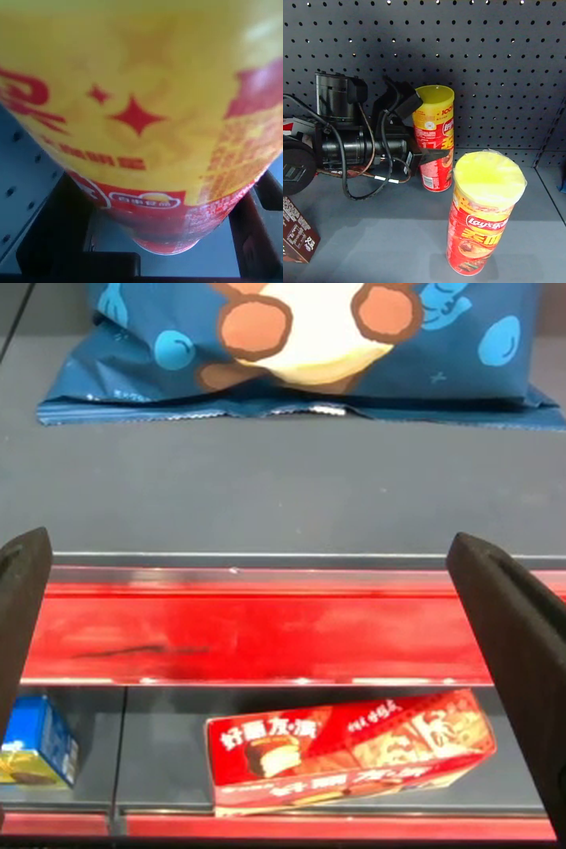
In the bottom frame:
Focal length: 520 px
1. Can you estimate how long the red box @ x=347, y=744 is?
roughly 9.5 inches
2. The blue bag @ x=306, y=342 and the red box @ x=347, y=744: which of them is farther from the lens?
the red box
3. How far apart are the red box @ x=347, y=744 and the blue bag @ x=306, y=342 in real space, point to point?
roughly 13.8 inches
